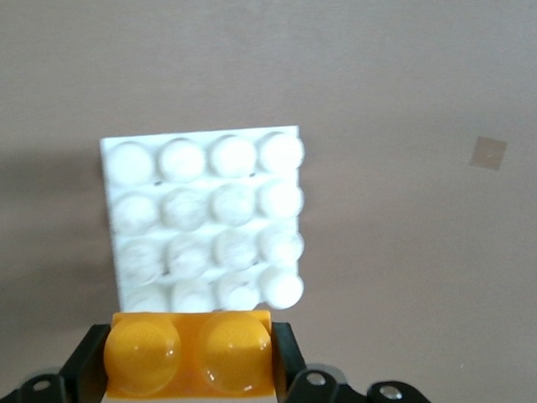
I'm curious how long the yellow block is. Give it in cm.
5.9cm
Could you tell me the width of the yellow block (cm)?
2.9cm
